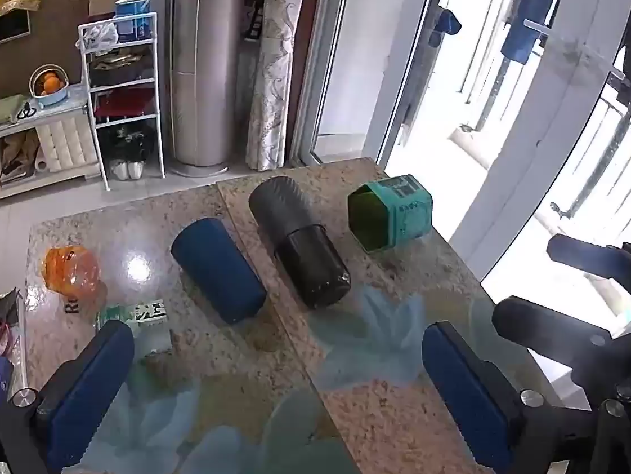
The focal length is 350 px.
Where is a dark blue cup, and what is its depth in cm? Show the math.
Location: (218, 270)
Opposite edges: (197, 287), (243, 255)
Size in the image = sqrt((243 - 197)^2 + (287 - 255)^2) = 56 px
Real size ≈ 6.6 cm
Distance = focal length * real size / size in the image = 350 * 6.6 / 56 = 41.2 cm
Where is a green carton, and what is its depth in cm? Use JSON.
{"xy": [390, 212], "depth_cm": 44.2}
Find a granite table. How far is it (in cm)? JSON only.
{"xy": [392, 437], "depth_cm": 32.2}
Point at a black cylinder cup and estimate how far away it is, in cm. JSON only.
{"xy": [299, 242], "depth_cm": 42.0}
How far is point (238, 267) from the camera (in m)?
0.390
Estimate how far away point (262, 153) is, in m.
1.749
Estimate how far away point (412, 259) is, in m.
0.516
